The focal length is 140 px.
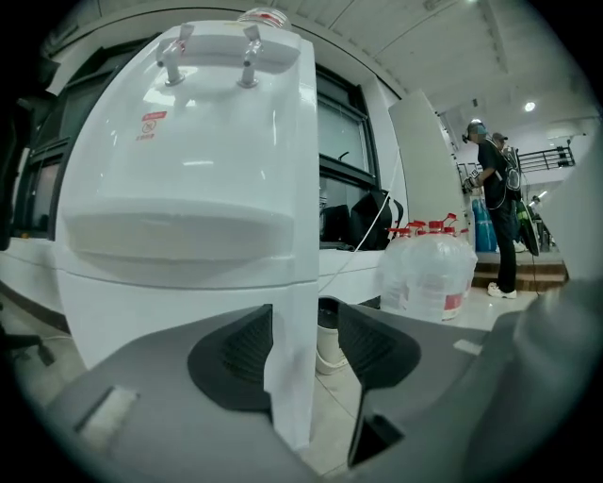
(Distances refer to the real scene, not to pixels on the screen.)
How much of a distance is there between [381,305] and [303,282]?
85.8 centimetres

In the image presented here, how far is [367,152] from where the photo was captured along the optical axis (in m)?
1.262

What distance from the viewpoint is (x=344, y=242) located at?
1.052 meters

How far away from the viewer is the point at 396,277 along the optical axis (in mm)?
625

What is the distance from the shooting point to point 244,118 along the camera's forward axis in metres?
0.129

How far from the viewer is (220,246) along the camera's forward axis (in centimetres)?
8.7

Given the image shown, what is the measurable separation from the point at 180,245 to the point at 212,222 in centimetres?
2.7

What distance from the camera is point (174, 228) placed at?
0.227 feet

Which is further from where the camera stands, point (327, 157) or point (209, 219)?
point (327, 157)

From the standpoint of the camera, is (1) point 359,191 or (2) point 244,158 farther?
(1) point 359,191

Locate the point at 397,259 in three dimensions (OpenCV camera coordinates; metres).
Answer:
(0.472, 0.105, 0.639)

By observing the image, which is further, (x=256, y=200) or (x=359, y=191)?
(x=359, y=191)

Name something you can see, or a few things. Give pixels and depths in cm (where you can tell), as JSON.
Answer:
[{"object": "dispenser", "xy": [187, 188], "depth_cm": 10.7}, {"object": "person", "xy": [495, 208]}]

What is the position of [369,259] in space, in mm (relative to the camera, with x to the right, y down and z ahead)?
(384, 120, 776)

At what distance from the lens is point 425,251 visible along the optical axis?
0.468 metres

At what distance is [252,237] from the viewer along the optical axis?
0.098 metres

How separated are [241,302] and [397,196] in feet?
4.453

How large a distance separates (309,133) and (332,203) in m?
1.250
